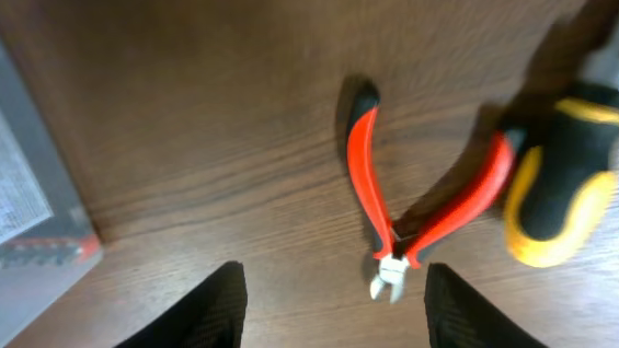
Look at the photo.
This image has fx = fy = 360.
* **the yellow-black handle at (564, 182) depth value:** 12.6 cm
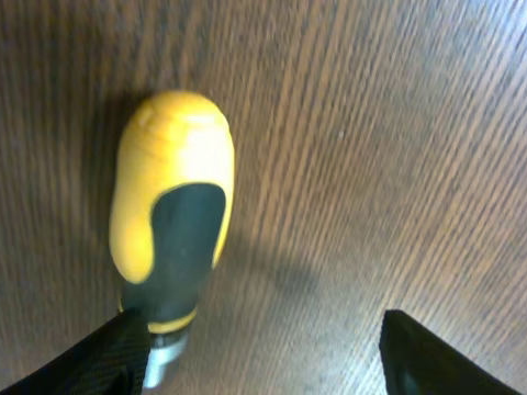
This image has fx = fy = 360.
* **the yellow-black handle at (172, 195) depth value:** 8.5 cm
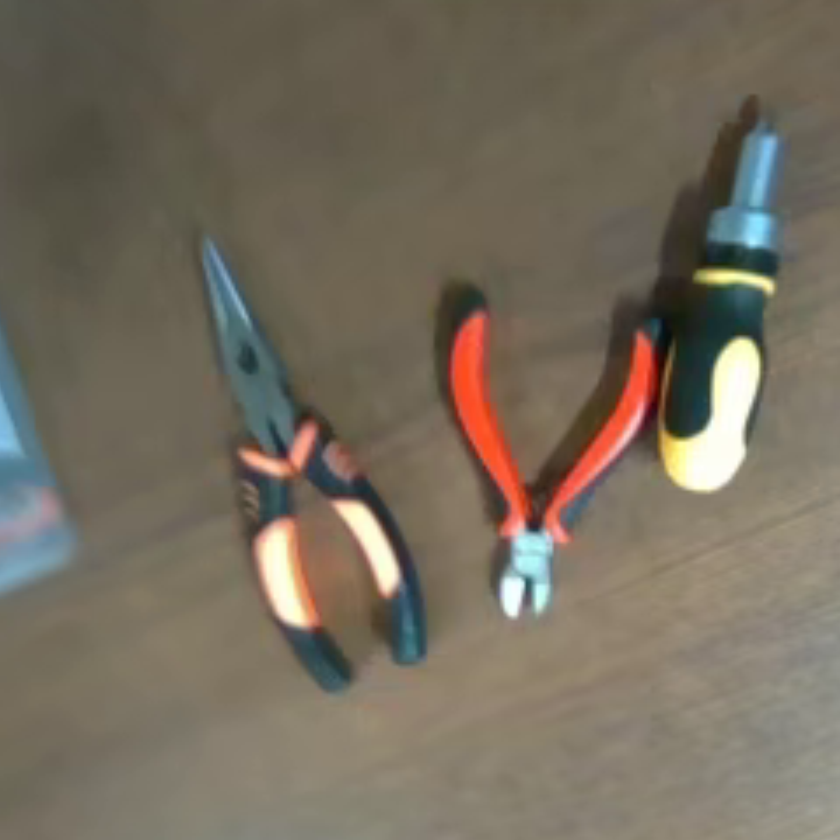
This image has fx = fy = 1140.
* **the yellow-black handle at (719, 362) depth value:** 34.5 cm
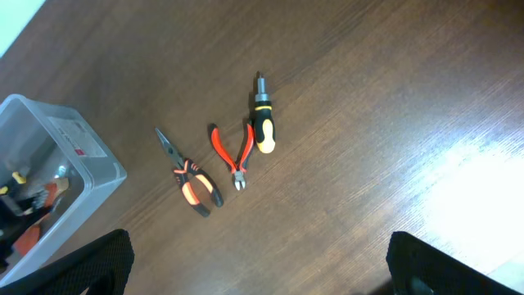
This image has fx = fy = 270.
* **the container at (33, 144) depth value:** 46.8 cm
